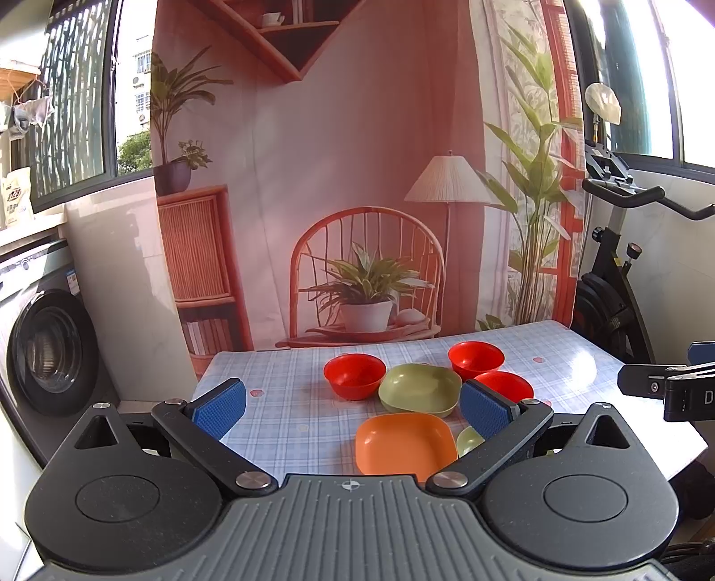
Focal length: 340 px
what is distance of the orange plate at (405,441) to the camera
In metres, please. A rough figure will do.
Approx. 0.49 metres.

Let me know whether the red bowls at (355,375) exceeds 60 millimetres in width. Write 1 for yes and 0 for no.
1

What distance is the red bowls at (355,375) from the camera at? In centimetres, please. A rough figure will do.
Approx. 66 centimetres.

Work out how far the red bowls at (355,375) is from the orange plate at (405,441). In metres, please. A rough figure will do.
Approx. 0.20 metres.

